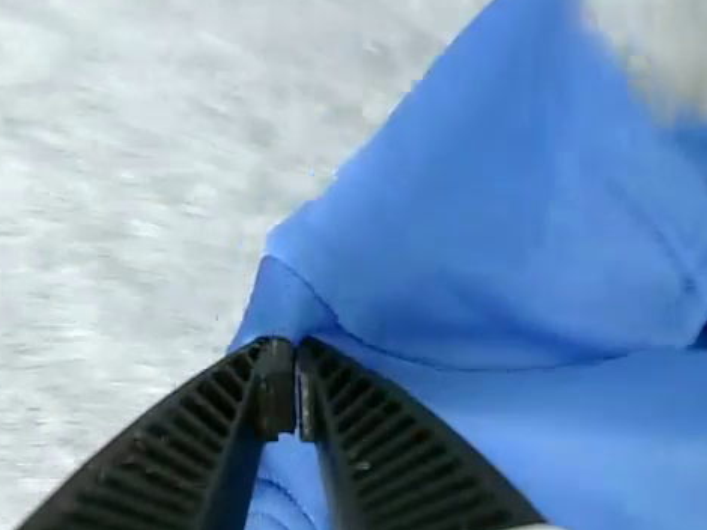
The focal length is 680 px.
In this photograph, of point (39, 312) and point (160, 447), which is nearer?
point (160, 447)

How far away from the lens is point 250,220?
0.652 feet

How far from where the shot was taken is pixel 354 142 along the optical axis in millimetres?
190

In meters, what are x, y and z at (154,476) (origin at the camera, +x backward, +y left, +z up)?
(-0.092, 0.027, -0.028)

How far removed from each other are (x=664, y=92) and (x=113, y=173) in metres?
0.153

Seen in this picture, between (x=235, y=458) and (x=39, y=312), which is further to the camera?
(x=39, y=312)

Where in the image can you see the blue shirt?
(581, 279)

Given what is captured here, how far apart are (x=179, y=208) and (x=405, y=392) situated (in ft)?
0.360

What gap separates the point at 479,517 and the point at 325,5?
0.438 feet

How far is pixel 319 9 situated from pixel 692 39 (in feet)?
0.323

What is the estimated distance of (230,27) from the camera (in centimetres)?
17.5

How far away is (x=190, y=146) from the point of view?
0.618 feet

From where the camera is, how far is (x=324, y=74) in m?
0.182

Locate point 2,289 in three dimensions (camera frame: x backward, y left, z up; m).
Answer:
(-0.204, 0.106, -0.008)

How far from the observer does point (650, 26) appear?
7.13 inches

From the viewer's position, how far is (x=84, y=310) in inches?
8.20

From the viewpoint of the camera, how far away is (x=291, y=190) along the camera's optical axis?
0.195 meters

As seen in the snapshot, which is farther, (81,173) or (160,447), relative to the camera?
(81,173)
